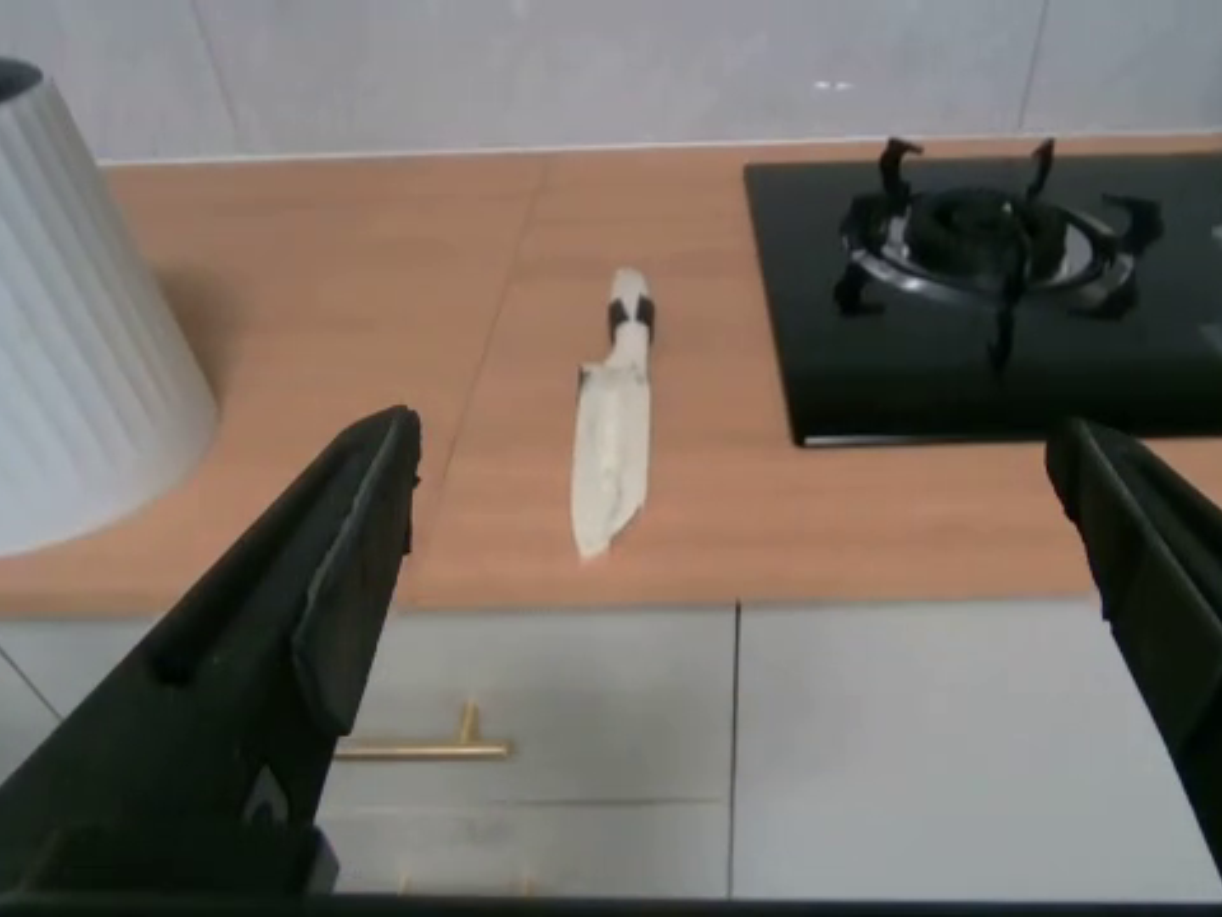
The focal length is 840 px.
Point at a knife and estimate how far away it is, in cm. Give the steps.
Location: (612, 434)
Edge pixels: (577, 412), (651, 416)
Apparent size = √((651 - 577)² + (416 - 412)²) = 74 px
Real size ≈ 4.4 cm
Depth = focal length × real size / apparent size = 840 × 4.4 / 74 = 49.9 cm
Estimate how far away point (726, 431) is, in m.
0.493
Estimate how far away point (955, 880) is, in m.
0.720
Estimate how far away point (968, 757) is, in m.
0.562
